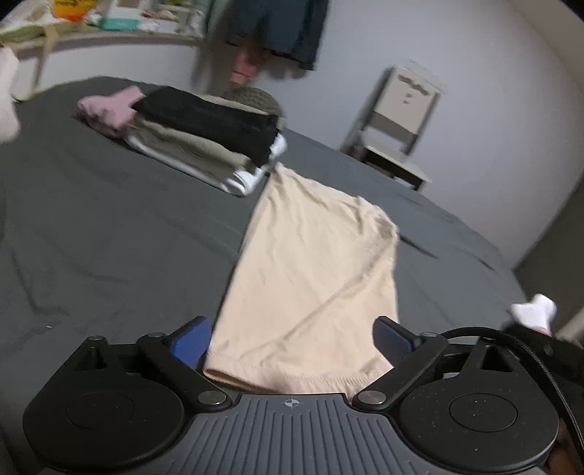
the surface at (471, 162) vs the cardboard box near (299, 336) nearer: no cardboard box visible
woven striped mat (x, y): no woven striped mat in this image
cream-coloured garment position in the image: (313, 277)
